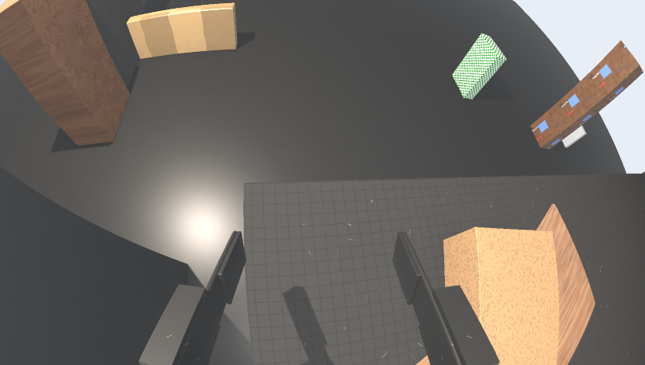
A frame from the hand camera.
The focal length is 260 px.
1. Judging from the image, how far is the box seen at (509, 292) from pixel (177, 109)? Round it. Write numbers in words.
One hundred twenty-nine centimetres.
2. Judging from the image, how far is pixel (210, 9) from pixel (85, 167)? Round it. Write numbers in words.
Ninety-seven centimetres.
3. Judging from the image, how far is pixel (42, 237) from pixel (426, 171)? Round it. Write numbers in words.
One hundred twenty-seven centimetres.
